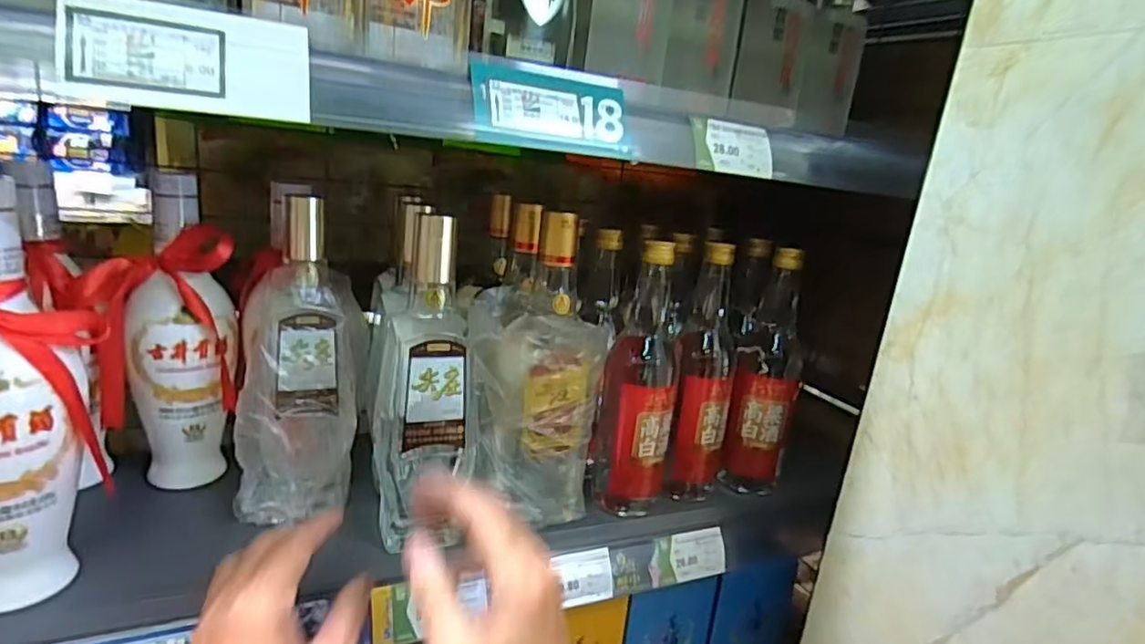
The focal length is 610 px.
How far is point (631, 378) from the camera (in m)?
0.533
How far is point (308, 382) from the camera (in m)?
0.461
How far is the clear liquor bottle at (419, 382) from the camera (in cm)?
46.9
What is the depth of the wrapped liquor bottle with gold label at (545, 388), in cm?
51.5
